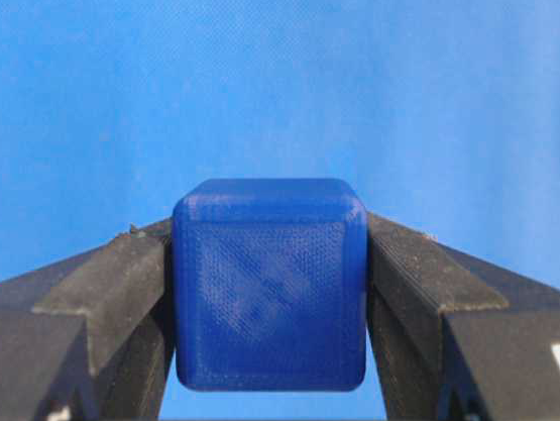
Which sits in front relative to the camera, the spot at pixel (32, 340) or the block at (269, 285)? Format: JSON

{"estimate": "spot at pixel (32, 340)"}

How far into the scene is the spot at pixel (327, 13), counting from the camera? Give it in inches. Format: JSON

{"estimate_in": 9.9}

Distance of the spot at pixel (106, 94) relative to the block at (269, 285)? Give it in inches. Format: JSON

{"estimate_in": 6.3}

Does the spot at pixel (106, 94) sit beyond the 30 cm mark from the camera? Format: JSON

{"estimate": false}

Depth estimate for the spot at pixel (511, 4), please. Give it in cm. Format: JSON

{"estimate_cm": 25.3}

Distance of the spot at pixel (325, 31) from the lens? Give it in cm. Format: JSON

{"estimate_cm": 25.2}

